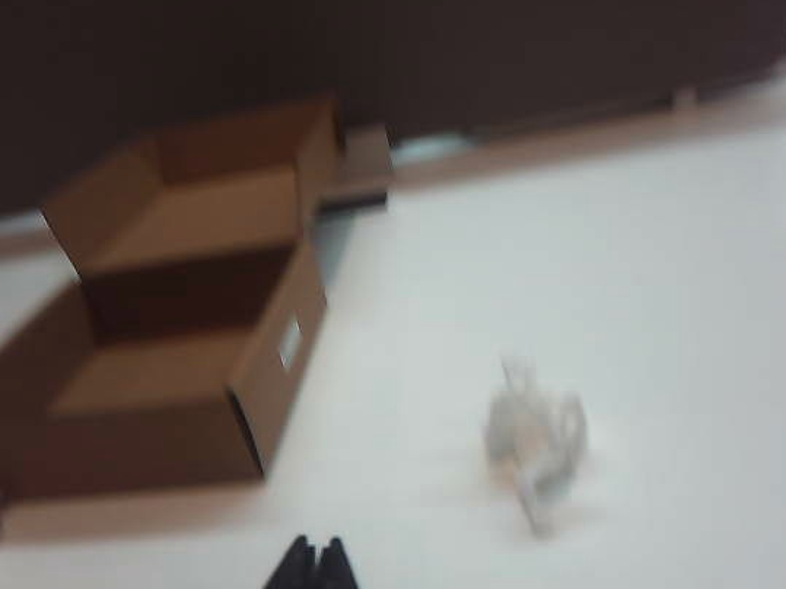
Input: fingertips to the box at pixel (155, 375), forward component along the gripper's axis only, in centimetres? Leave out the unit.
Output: 32.6
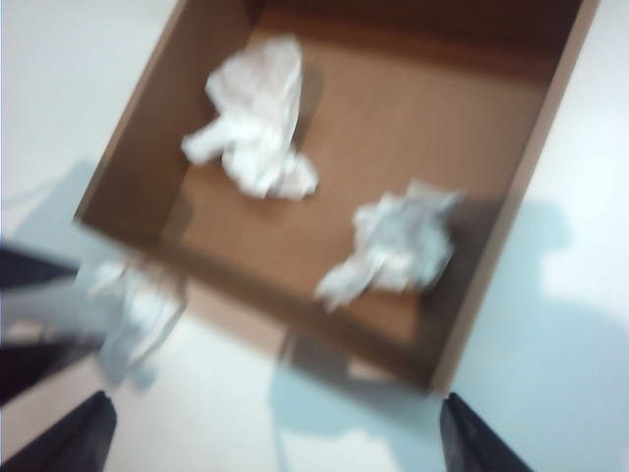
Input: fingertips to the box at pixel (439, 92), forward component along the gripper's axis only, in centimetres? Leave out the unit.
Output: 19.2
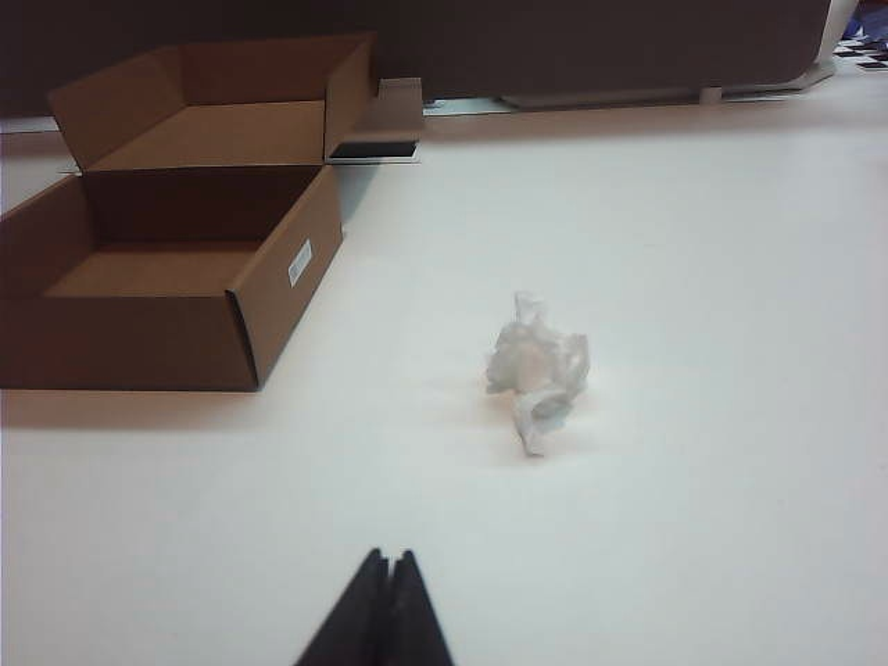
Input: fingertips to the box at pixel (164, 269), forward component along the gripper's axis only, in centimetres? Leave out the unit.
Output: 34.9
